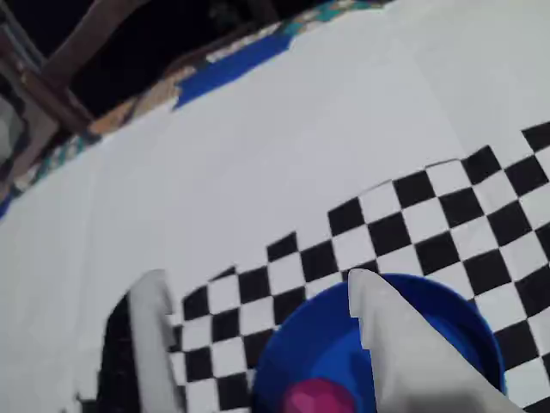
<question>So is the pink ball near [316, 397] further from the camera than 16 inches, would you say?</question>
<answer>no</answer>
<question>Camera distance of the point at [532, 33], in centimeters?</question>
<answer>approximately 27.3 centimeters</answer>
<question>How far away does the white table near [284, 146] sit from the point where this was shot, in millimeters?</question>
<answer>approximately 309 millimeters</answer>
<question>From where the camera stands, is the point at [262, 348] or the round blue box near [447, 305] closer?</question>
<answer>the round blue box near [447, 305]</answer>
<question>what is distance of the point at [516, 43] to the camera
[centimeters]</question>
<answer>approximately 27.4 centimeters</answer>
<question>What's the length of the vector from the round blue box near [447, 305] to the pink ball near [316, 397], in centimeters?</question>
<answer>approximately 6.4 centimeters</answer>
